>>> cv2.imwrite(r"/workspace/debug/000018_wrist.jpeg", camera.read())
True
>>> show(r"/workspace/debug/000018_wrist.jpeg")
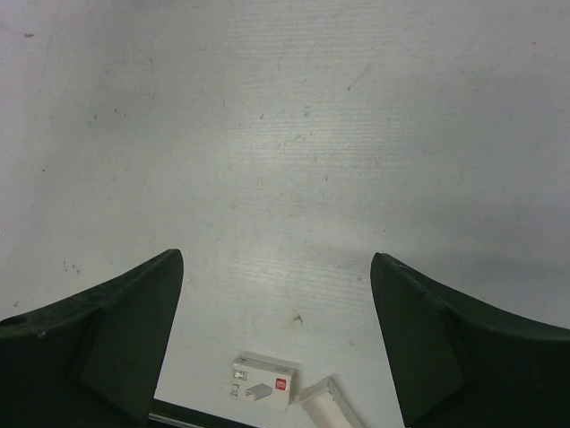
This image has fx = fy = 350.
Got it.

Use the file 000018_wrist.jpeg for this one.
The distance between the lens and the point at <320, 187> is 272 mm.
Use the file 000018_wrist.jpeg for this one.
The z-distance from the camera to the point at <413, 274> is 114 mm.
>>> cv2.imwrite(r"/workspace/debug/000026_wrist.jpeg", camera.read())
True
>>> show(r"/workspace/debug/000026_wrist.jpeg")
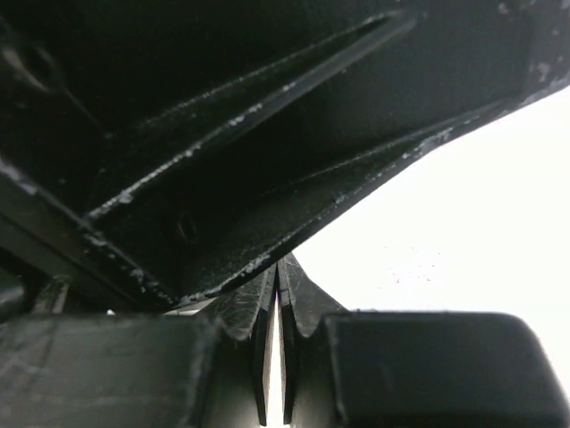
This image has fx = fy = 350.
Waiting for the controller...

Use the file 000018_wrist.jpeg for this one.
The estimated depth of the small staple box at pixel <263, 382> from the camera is 284 mm.
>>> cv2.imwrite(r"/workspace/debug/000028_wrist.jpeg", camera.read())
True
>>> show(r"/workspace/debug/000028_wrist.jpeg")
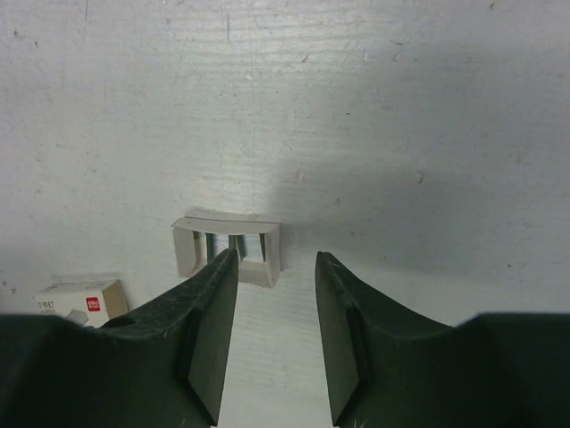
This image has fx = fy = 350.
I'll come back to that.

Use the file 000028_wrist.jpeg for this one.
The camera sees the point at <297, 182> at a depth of 167 mm.
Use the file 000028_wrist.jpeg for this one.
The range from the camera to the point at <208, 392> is 89 mm.
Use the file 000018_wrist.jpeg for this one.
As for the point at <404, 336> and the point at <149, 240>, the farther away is the point at <149, 240>.
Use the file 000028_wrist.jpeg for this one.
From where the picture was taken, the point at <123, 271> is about 210 mm away.
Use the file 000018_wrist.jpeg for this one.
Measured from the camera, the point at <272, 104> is 277 mm away.
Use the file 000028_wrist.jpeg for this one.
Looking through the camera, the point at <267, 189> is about 172 mm away.
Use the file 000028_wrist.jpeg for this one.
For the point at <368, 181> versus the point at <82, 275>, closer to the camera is the point at <368, 181>.
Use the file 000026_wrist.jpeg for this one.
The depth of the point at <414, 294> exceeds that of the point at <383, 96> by 181 mm.
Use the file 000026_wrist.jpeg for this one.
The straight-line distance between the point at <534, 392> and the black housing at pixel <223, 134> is 41 mm.
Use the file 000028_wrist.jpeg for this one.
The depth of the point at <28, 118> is 186 mm.
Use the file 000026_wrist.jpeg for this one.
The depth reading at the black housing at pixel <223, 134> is 45 mm.
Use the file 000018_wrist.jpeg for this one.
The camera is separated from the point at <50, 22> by 332 mm.
